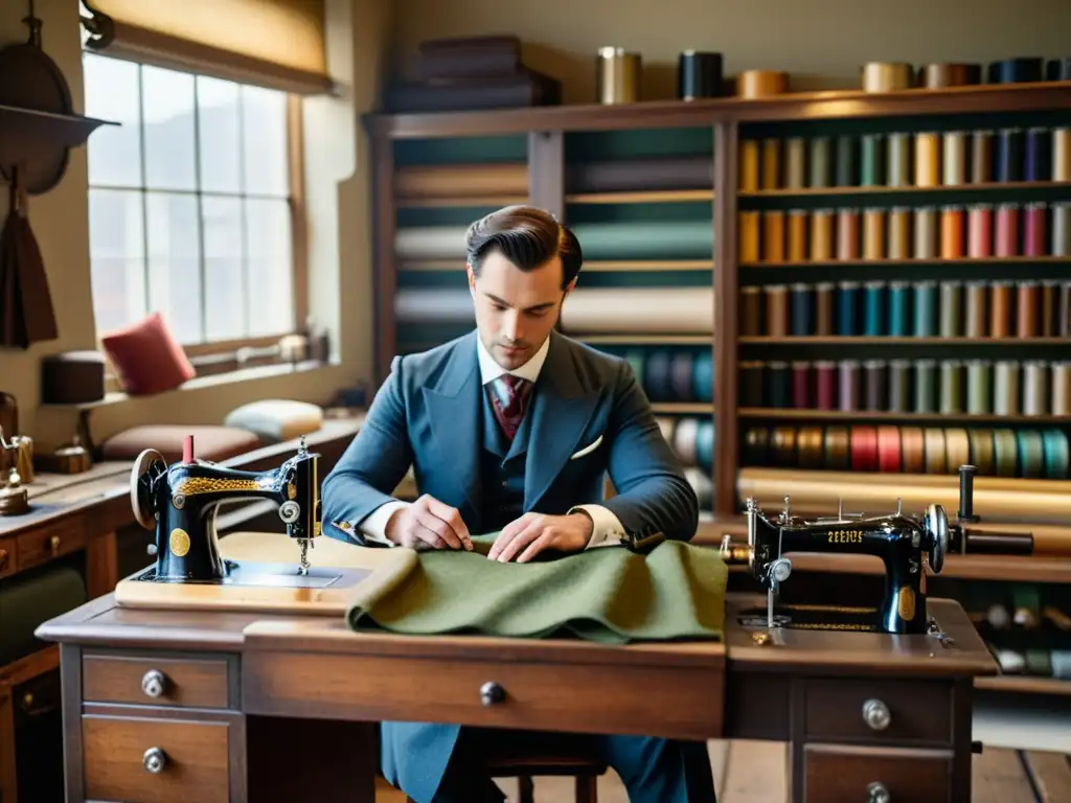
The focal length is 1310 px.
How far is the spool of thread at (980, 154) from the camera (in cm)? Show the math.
Edge pixels: (982, 129), (981, 184)
Physical span ≈ 21.5 cm
Apparent span = √((982 - 981)² + (184 - 129)²) = 55 px
Depth = focal length × physical span / apparent span = 1310 × 21.5 / 55 = 512.1 cm
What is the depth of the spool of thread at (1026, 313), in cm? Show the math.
Edge pixels: (1028, 281), (1028, 338)
Physical span ≈ 22.5 cm
Apparent span = 338 - 281 = 57 px
Depth = focal length × physical span / apparent span = 1310 × 22.5 / 57 = 517.1 cm
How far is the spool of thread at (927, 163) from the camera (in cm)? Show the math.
Edge pixels: (927, 132), (927, 187)
Physical span ≈ 22.0 cm
Apparent span = 187 - 132 = 55 px
Depth = focal length × physical span / apparent span = 1310 × 22.0 / 55 = 524.0 cm
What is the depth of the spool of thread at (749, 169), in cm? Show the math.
Edge pixels: (750, 139), (748, 193)
Physical span ≈ 22.3 cm
Apparent span = √((750 - 748)² + (193 - 139)²) = 54 px
Depth = focal length × physical span / apparent span = 1310 × 22.3 / 54 = 541.0 cm
